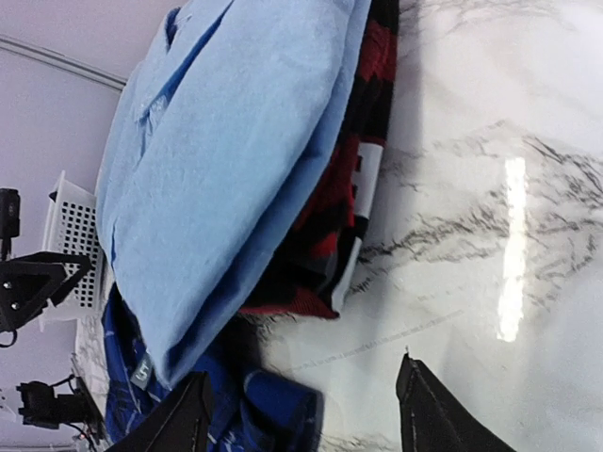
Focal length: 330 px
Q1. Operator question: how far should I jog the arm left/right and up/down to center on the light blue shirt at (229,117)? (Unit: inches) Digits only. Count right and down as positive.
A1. [-1.1, -2.8]

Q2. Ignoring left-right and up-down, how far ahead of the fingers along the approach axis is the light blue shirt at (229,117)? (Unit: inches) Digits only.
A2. 2.9

